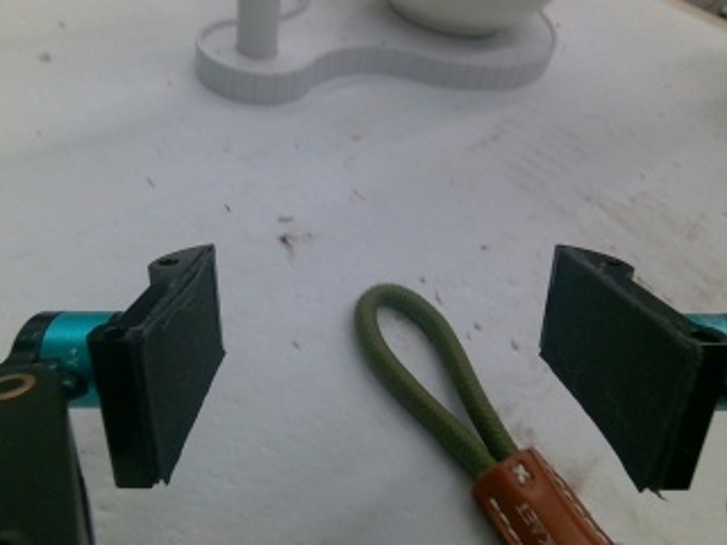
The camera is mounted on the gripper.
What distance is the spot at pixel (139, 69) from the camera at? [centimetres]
23.4 centimetres
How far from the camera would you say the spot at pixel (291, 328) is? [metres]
0.158 metres
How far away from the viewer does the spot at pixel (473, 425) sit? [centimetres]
14.7 centimetres
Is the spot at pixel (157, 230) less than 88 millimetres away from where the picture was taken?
No
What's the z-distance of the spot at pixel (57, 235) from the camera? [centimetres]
16.1 centimetres
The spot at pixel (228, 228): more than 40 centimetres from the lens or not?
No
